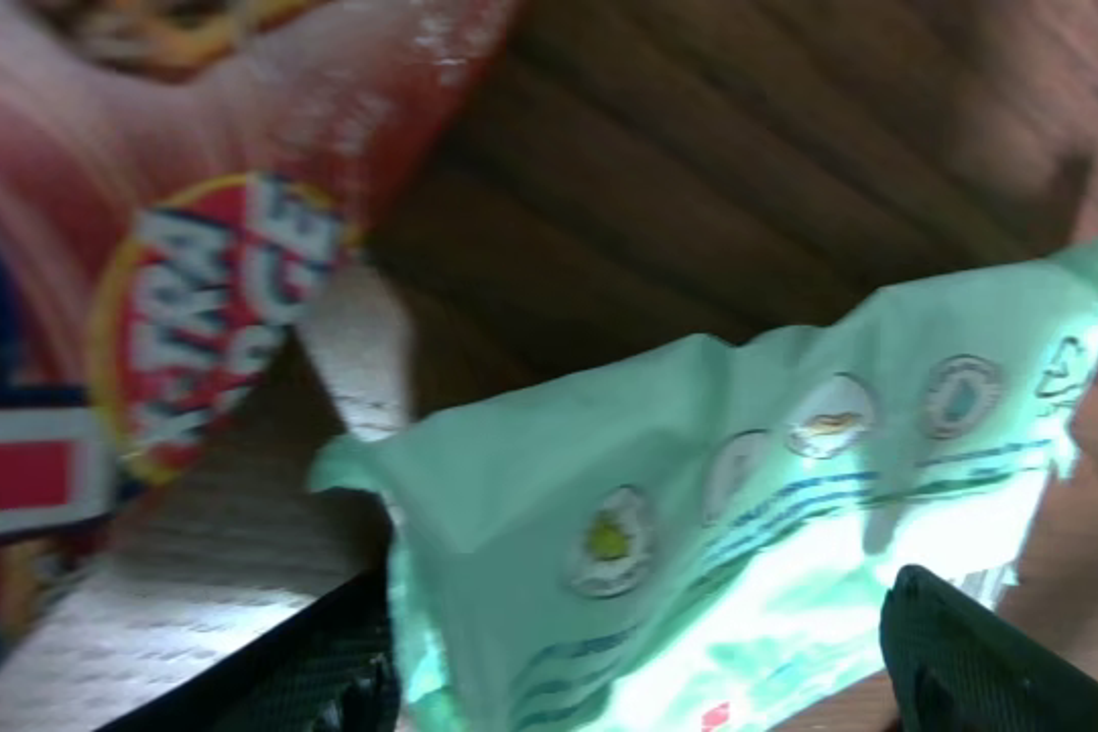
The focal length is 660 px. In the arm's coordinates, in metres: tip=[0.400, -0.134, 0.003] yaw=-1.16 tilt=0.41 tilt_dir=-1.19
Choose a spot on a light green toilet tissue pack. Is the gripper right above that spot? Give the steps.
Light green toilet tissue pack: pixel (665, 515)
Spot straight below the gripper: (598, 535)
Offset right in the picture ≈ 0.002 m
Offset up in the picture ≈ 0.019 m
Picture right, in the arm's axes = (cos(yaw), sin(yaw)) = (cos(-1.16), sin(-1.16)) = (0.399, -0.917)
Picture up, in the arm's axes = (-sin(yaw), cos(yaw)) = (0.917, 0.399)
Move = offset right * picture right + offset up * picture up = 0.002 * (0.399, -0.917) + 0.019 * (0.917, 0.399) = (0.018, 0.006) m
Target = tip + move = (0.400, -0.134) + (0.018, 0.006) = (0.418, -0.128) m
Distance to move = sqrt(0.018^2 + 0.006^2) = 0.019 m
Lined up (within 0.02 m)? 0.019 < 0.02, so yes
